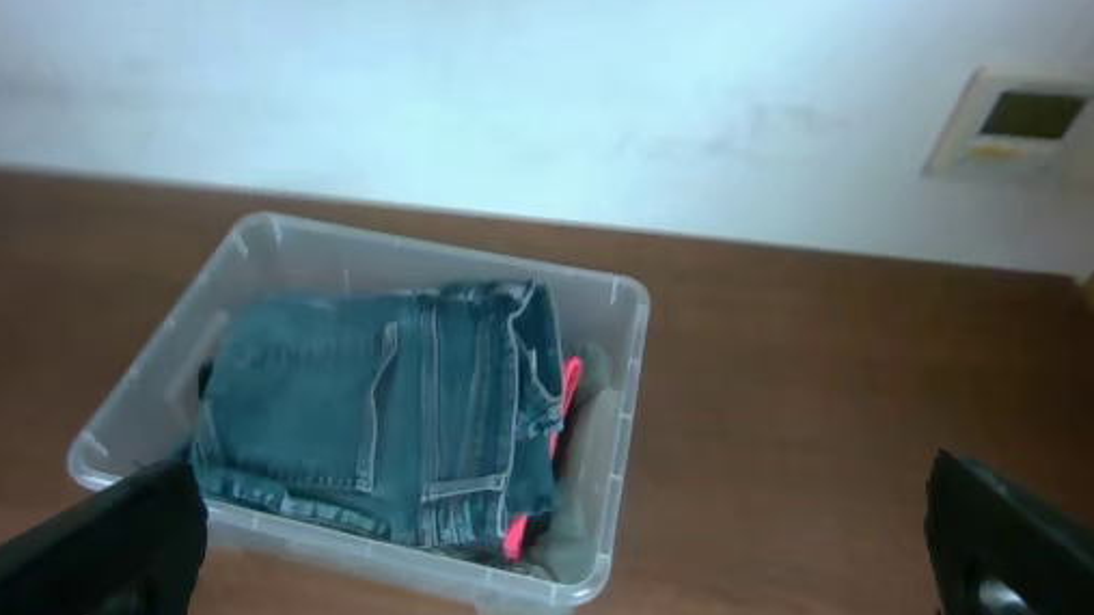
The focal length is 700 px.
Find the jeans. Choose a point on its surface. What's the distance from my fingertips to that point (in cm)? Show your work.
Where the fingertips would meet: at (536, 498), depth ≈ 9.5 cm
Jeans: at (383, 415), depth ≈ 55.8 cm
Ahead = object depth − fingertip depth = 55.8 − 9.5 = 46.3 cm
Right of the fingertips ≈ -12.3 cm
Down from the fingertips ≈ 10.4 cm
Total distance = √(ahead² + right² + down²) = √(46.3² + (-12.3)² + 10.4²) = 49.0 cm
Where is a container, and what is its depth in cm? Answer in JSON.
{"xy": [281, 253], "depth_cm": 69.0}
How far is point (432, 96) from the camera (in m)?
0.772
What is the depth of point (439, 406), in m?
0.560
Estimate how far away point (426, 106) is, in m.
0.783
